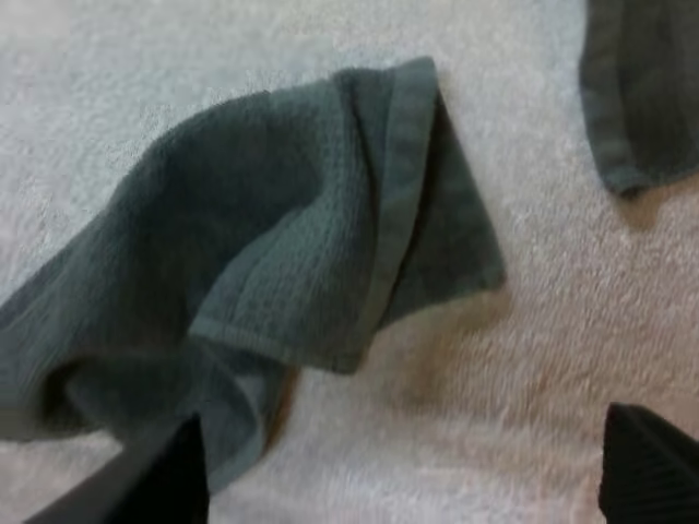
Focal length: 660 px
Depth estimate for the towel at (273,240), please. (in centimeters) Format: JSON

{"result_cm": 30.5}

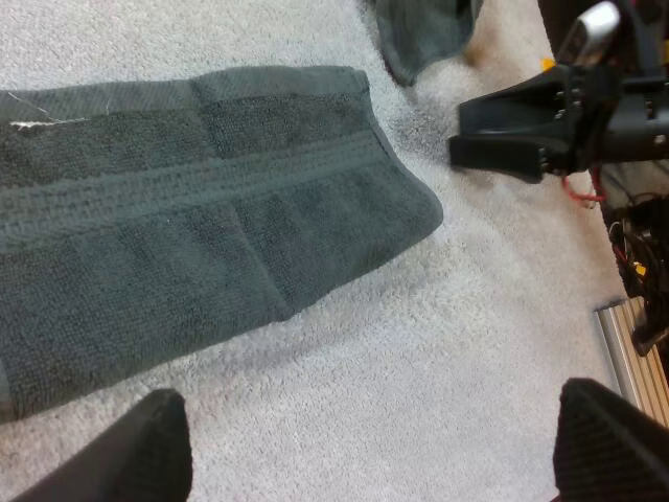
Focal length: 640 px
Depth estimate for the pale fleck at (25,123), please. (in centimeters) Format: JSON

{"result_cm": 28.4}

